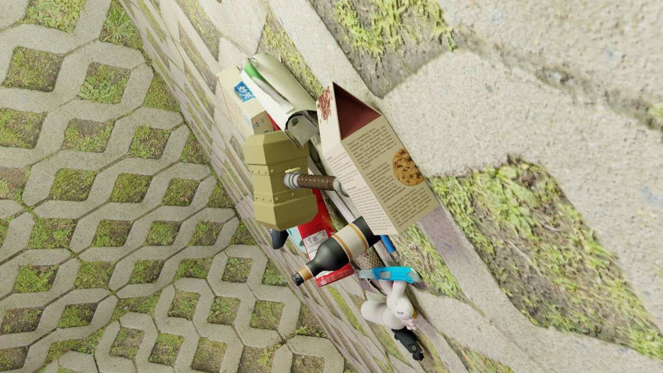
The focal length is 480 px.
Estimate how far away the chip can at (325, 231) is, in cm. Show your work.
Edges: (312, 189), (348, 276)
Real size parallel to the image plane ≈ 20.7 cm
Apparent size = √((348 − 312)² + (276 − 189)²) = 94 px
Depth = focal length × real size / apparent size = 480 × 20.7 / 94 = 105.7 cm
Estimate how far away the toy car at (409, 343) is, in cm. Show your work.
Edges: (392, 329), (421, 360)
Real size parallel to the image plane ≈ 10.0 cm
Apparent size = √((421 − 392)² + (360 − 329)²) = 42 px
Depth = focal length × real size / apparent size = 480 × 10.0 / 42 = 114.3 cm
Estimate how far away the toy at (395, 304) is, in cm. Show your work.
Edges: (394, 280), (410, 330)
Real size parallel to the image plane ≈ 10.3 cm
Apparent size = √((410 − 394)² + (330 − 280)²) = 52 px
Depth = focal length × real size / apparent size = 480 × 10.3 / 52 = 95.1 cm
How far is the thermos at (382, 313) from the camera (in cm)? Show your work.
Edges: (360, 309), (404, 325)
Real size parallel to the image plane ≈ 11.3 cm
Apparent size = √((404 − 360)² + (325 − 309)²) = 47 px
Depth = focal length × real size / apparent size = 480 × 11.3 / 47 = 115.4 cm
